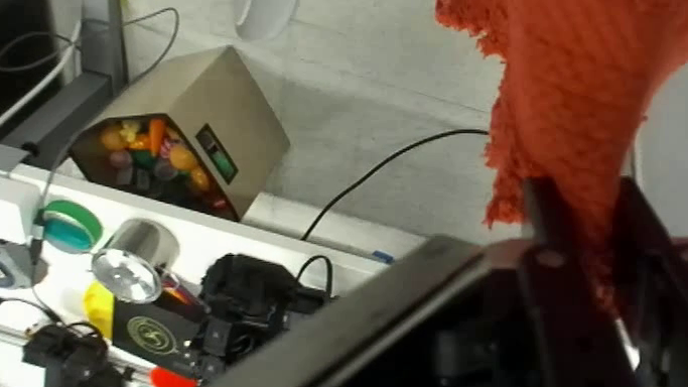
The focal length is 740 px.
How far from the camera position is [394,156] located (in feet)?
5.543

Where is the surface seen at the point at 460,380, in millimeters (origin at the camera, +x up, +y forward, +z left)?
(-31, 123, -19)

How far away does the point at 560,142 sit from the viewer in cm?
14.7

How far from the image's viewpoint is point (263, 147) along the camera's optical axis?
1.646 metres

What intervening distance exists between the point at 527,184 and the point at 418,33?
1358 millimetres

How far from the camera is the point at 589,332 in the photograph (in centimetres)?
9.5

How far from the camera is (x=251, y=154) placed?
1608 mm

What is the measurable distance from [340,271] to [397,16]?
0.667 meters

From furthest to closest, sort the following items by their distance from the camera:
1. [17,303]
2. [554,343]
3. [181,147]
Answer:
[181,147]
[17,303]
[554,343]

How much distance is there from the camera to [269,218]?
1.856 meters

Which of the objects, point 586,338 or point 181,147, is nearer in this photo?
point 586,338

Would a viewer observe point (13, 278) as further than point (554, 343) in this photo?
Yes

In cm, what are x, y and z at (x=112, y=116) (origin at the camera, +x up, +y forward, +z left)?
(15.3, 152.6, 44.5)

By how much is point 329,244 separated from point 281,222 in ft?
0.431

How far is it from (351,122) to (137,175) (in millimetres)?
463

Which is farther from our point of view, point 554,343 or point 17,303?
point 17,303

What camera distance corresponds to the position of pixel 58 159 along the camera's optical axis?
151.1 cm

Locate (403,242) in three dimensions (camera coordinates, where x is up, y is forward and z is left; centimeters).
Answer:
(-12.1, 183.7, -14.9)

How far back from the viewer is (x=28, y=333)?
127.6 cm

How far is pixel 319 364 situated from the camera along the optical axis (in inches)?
3.90

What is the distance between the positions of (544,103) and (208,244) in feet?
3.079

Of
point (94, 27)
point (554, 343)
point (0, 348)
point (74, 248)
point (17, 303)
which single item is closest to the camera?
point (554, 343)

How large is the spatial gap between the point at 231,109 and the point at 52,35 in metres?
0.459
